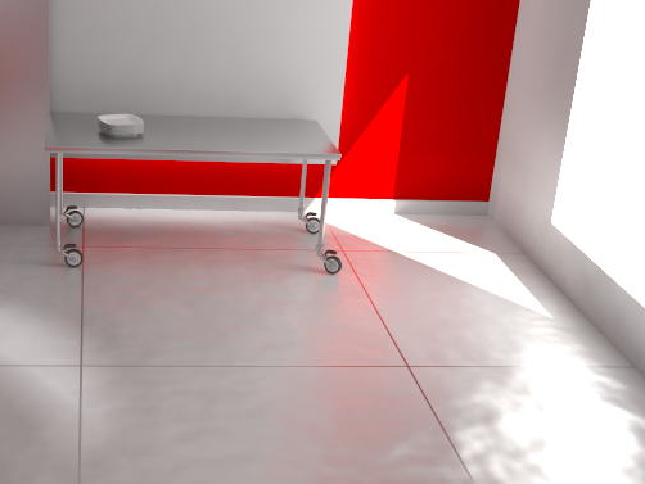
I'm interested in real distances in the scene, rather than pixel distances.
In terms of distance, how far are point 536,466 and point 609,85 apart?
8.38ft

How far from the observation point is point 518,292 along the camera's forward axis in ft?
20.7

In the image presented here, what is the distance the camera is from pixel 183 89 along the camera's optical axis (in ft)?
21.6

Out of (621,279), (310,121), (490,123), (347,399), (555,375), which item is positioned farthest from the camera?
(490,123)

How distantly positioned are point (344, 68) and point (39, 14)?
5.80 ft

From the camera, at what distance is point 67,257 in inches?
237

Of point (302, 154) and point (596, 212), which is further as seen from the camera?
point (596, 212)

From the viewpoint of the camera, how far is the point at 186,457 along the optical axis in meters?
4.35

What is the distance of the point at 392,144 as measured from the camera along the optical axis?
7.25m

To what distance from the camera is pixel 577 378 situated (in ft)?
17.6

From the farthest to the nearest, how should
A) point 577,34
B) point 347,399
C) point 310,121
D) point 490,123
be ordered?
1. point 490,123
2. point 310,121
3. point 577,34
4. point 347,399

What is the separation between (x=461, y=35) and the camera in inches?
279

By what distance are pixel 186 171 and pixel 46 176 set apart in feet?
3.04

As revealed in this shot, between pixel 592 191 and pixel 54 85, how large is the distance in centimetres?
309

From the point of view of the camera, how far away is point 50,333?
5.28 metres

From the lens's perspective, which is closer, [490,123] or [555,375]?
[555,375]

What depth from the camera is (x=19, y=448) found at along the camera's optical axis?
429cm

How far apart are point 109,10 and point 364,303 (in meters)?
2.17

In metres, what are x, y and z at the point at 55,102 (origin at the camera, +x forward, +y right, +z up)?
(6.46, -1.52, 0.80)

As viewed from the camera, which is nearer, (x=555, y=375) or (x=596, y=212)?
(x=555, y=375)

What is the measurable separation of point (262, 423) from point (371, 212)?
9.56 ft

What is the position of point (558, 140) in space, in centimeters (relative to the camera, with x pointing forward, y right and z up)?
(647, 130, 56)

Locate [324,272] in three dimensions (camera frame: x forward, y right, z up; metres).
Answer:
(6.32, 0.01, -0.17)
